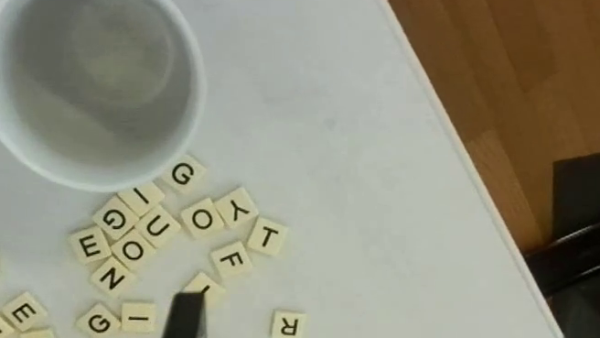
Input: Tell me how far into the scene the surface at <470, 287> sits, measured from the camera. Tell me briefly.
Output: Estimated at 40.2 cm.
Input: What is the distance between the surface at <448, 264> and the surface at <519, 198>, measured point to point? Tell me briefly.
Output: Around 75.8 cm, point to point.
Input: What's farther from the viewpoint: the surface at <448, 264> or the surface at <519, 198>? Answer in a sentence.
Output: That would be the surface at <519, 198>.
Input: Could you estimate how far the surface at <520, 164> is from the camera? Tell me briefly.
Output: About 108.5 cm.
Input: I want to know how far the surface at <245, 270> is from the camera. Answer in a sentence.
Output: The depth is 37.5 cm.
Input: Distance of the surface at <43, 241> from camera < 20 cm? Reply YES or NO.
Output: NO
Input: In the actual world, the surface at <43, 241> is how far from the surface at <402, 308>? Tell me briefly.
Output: Just about 21.1 cm.
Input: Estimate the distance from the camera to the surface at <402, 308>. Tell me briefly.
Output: 40.0 cm.
